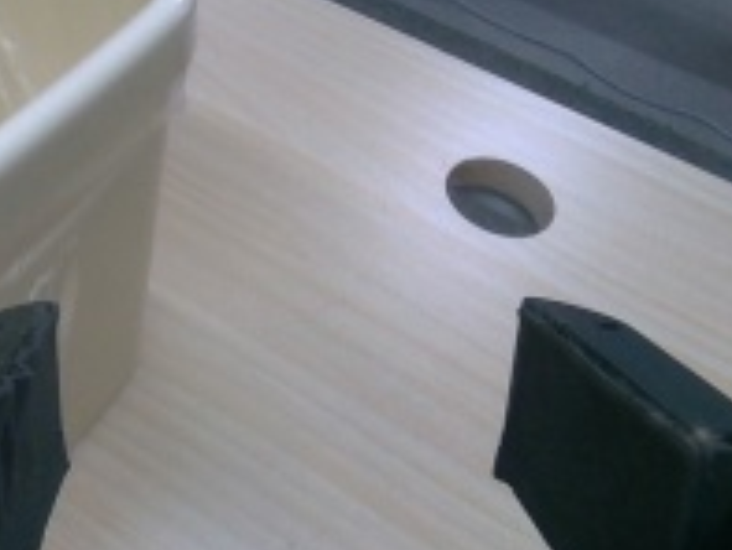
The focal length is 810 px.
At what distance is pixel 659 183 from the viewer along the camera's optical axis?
41.1 centimetres

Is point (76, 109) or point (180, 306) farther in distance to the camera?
point (180, 306)

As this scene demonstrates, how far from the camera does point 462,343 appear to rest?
32.0 cm

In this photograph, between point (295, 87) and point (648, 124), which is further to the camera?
point (648, 124)

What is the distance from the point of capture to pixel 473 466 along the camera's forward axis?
0.943 ft

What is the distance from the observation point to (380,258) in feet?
1.106

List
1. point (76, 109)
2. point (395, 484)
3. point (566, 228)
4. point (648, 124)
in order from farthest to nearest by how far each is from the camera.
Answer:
point (648, 124)
point (566, 228)
point (395, 484)
point (76, 109)

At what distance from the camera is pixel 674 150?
1.485 m

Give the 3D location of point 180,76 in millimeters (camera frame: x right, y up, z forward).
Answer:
(-42, 45, 179)

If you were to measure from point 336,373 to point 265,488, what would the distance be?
53 millimetres

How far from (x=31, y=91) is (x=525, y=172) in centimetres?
23.7

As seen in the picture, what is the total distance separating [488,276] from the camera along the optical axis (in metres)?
0.345

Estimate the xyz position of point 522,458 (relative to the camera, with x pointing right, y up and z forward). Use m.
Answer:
(0.018, -0.022, 0.100)

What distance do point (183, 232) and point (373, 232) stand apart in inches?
3.12

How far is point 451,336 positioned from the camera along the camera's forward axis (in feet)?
1.054

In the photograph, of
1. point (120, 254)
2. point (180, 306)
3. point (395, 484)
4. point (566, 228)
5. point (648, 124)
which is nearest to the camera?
point (120, 254)

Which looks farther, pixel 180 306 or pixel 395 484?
pixel 180 306

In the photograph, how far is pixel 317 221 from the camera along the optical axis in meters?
0.342

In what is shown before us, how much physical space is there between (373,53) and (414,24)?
1183mm

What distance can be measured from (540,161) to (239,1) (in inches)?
6.93

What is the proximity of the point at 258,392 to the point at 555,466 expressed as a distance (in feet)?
0.658

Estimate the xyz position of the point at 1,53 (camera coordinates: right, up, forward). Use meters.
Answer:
(-0.107, 0.066, 0.224)

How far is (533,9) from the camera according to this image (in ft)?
5.470
